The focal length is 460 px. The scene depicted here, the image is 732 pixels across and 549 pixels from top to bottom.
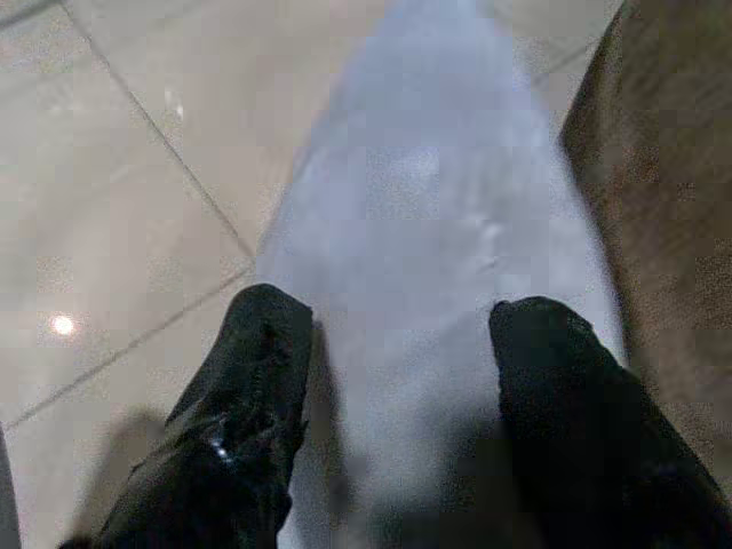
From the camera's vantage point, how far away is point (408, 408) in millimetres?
100

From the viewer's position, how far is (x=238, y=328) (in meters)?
0.079

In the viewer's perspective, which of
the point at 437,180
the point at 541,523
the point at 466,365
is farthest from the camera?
the point at 437,180

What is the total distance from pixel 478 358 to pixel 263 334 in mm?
47

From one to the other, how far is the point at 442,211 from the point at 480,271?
2.2cm

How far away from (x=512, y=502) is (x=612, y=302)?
0.069 meters

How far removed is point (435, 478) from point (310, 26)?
85.9 centimetres

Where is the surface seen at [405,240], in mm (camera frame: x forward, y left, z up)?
(127, -11, 8)

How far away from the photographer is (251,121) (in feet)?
2.278

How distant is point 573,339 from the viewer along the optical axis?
0.082 meters

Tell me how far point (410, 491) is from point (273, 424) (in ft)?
0.130

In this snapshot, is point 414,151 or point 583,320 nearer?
point 583,320

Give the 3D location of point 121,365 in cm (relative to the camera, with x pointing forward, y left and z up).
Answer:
(53.1, 28.0, -10.9)

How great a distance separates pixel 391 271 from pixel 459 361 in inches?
1.25

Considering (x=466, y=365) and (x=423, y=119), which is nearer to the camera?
(x=466, y=365)

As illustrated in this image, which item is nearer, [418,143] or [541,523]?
[541,523]

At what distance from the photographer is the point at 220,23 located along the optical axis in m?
0.827

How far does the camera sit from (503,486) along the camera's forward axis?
8.4 cm

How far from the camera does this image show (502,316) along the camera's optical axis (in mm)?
94

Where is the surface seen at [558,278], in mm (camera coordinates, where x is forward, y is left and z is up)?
(122, -51, -2)

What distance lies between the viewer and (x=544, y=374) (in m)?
0.078

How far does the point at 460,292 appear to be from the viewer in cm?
11.4

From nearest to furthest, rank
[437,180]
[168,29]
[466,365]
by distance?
1. [466,365]
2. [437,180]
3. [168,29]
